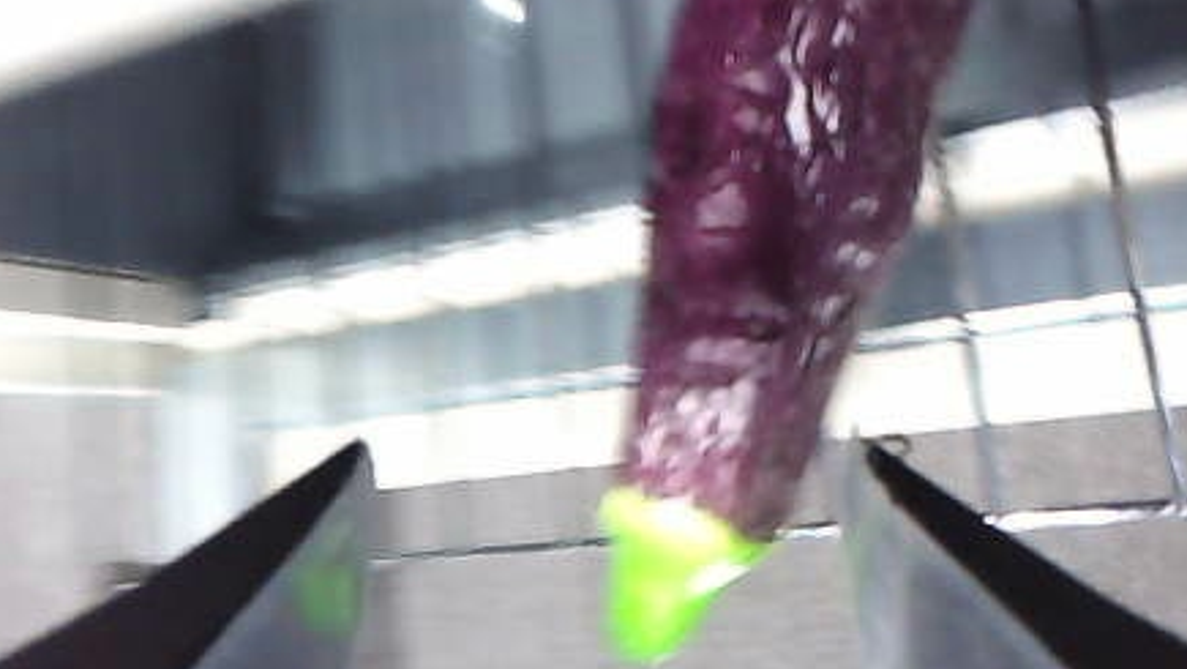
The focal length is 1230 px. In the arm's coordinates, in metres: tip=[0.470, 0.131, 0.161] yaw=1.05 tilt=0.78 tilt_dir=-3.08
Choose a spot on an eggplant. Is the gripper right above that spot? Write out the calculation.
Eggplant: at (803, 167)
Where the gripper would land: (716, 485)
Error right in the picture ≈ 0.017 m
Error up in the picture ≈ 0.037 m
Picture right, in the arm's axes = (cos(yaw), sin(yaw)) = (cos(1.05), sin(1.05)) = (0.498, 0.867)
Picture up, in the arm's axes = (-sin(yaw), cos(yaw)) = (-0.867, 0.498)
Move = error right × picture right + error up × picture up = 0.017 × (0.498, 0.867) + 0.037 × (-0.867, 0.498) = (-0.024, 0.033) m
New position = tip + move = (0.470, 0.131) + (-0.024, 0.033) = (0.446, 0.164) m
Distance to move = √((-0.024)² + 0.033²) = 0.041 m
Lined up (within 0.02 m)? 0.041 ≥ 0.02, so no
